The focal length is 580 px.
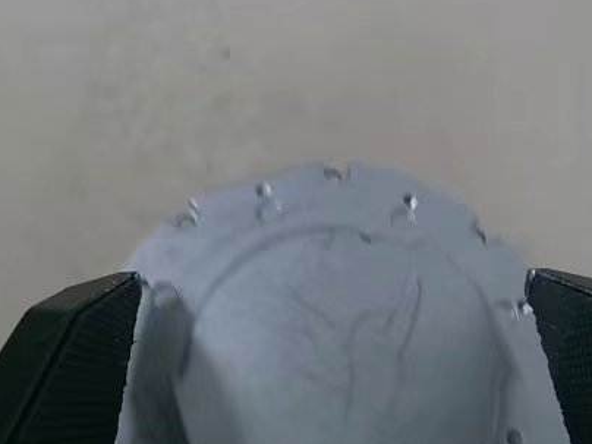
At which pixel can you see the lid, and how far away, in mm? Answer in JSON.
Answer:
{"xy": [339, 367], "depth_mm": 93}

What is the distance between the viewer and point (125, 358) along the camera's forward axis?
0.088m

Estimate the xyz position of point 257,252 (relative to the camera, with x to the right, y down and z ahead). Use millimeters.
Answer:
(-7, 6, 103)

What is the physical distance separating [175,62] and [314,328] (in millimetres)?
133

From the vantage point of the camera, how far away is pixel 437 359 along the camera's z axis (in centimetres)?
9.4

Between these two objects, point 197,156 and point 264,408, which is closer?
point 264,408

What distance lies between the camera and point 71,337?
0.230 ft

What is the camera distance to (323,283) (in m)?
0.100

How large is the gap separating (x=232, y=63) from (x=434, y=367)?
0.451 feet

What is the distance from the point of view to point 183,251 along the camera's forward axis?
0.104 meters

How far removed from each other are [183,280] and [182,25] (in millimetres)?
134

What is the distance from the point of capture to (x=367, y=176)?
0.109 metres

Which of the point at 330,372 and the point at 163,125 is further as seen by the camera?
the point at 163,125

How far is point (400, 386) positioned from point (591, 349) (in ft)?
0.091

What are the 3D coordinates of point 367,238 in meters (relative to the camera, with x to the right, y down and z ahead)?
(0.013, 0.003, 0.104)

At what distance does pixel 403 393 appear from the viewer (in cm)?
9.1

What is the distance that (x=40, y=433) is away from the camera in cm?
6.0
